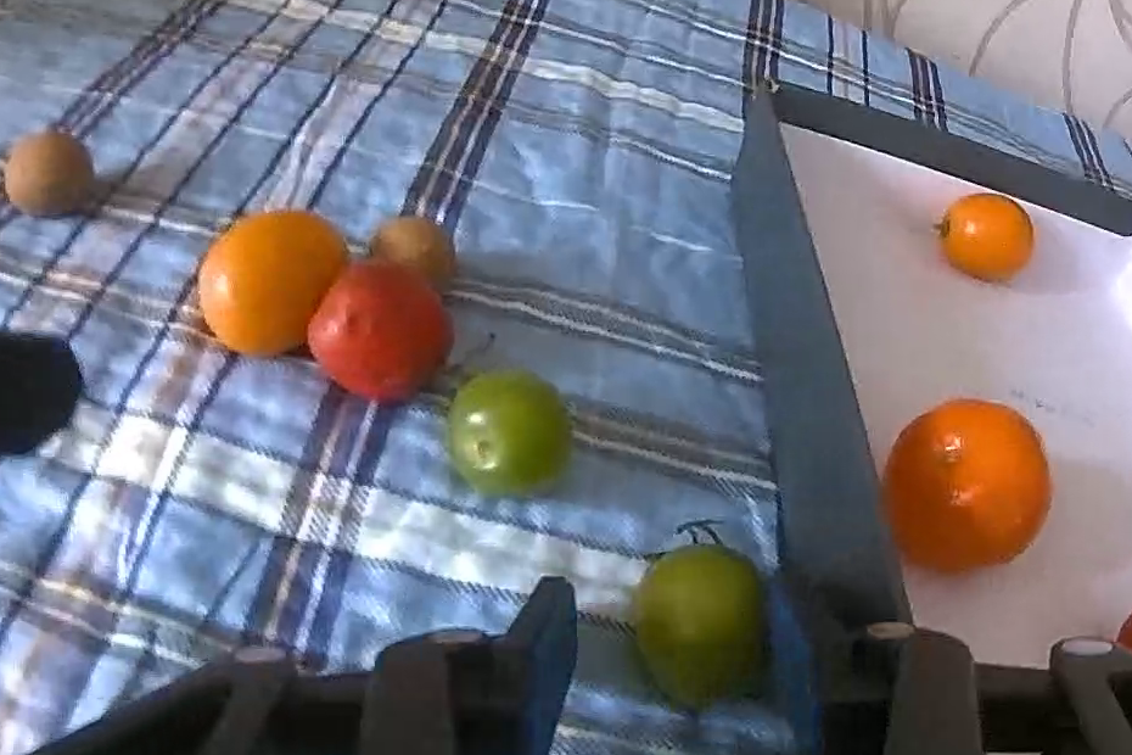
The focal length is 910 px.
### To pan the camera from the round orange citrus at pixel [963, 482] toward the red fruit at pixel [382, 329], which way should it turn, right or left?
Left

### If this image were rotated 180 degrees, on which side of the round orange citrus would the red fruit at pixel [382, 329] be, right or left?
Right

### Measuring in pixels up from the bottom edge of the photo, is the round orange citrus at a lesser height than the red fruit at pixel [382, 329]?
Yes

